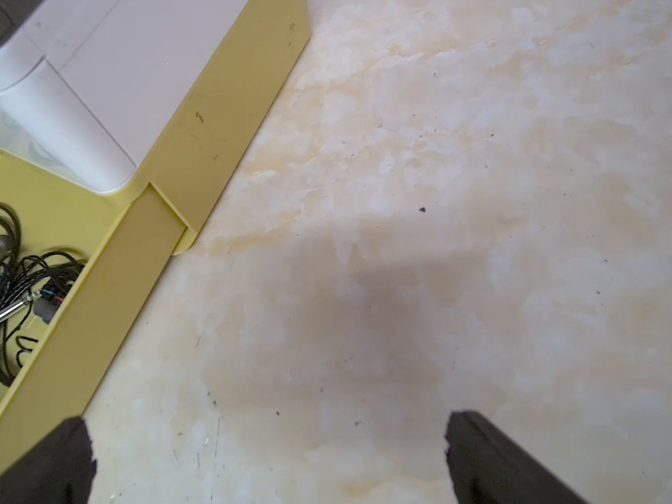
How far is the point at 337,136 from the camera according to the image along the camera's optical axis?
254mm

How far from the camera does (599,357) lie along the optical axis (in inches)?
7.92

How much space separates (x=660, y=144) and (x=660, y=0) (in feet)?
0.35

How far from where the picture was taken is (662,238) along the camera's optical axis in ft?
0.72

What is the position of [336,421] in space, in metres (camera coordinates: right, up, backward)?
(-0.002, -0.077, -0.194)

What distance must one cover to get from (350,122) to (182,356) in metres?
0.17

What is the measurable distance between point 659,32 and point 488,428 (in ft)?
0.93

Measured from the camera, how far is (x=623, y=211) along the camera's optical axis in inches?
8.91

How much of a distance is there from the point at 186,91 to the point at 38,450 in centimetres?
15.3

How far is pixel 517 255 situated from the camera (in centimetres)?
22.0

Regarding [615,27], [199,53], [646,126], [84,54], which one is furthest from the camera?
[615,27]

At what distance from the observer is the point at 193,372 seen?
20.3 centimetres

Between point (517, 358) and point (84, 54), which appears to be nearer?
point (84, 54)

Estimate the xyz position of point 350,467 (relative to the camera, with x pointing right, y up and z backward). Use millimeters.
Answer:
(5, -93, -187)

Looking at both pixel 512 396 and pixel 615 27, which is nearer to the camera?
pixel 512 396

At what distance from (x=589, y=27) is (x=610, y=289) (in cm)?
16.7

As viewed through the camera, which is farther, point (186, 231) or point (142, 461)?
point (186, 231)

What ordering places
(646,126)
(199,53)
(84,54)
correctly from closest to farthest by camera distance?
(84,54)
(199,53)
(646,126)

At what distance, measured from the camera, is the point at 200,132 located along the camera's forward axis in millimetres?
194

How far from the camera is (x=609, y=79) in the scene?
257 mm

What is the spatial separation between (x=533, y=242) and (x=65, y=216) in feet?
0.97

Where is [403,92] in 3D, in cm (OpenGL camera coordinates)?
(4.3, 10.1, -26.4)

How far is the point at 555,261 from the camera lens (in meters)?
0.22
